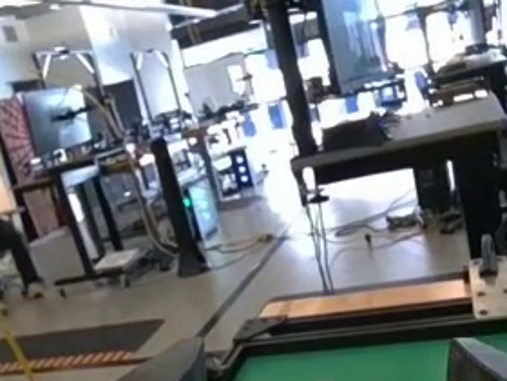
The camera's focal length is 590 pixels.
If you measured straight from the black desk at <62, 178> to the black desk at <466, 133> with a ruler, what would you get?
3.262 m.

